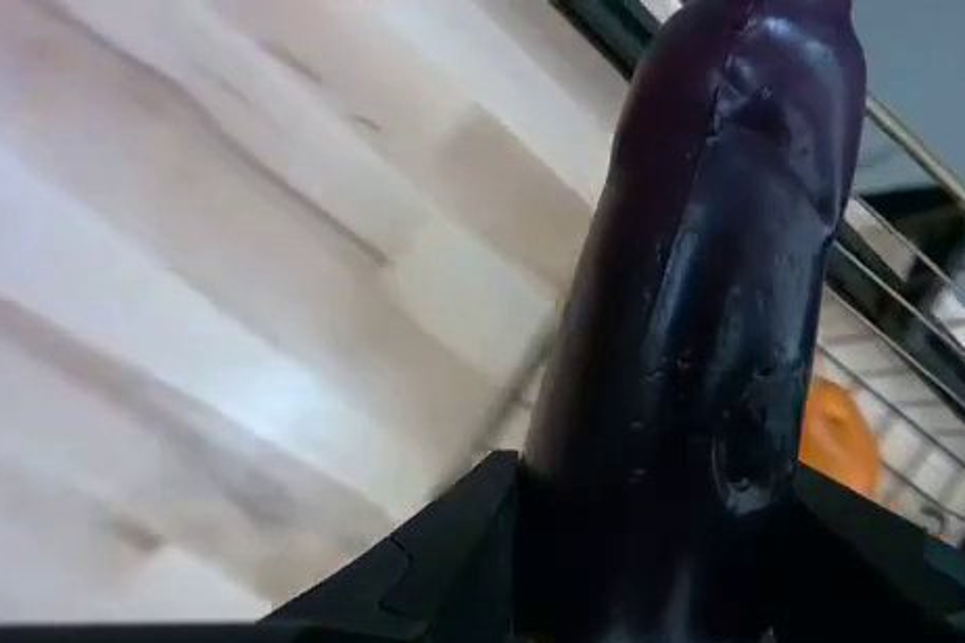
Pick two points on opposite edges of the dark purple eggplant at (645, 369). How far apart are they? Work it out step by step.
True size: about 3.1 cm
Opposite edges: (555, 354), (804, 397)
Size in the image = sqrt((804 - 555)^2 + (397 - 354)^2) = 253 px
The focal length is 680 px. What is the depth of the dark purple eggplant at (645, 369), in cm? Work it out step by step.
Depth = focal length * true size / size in the image = 680 * 3.1 / 253 = 8.3 cm
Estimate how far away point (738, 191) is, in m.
0.08
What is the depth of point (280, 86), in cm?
26.8
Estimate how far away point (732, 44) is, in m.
0.08
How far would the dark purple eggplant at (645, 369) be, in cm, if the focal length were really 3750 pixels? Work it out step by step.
Depth = focal length * true size / size in the image = 3750 * 3.1 / 253 = 45.9 cm
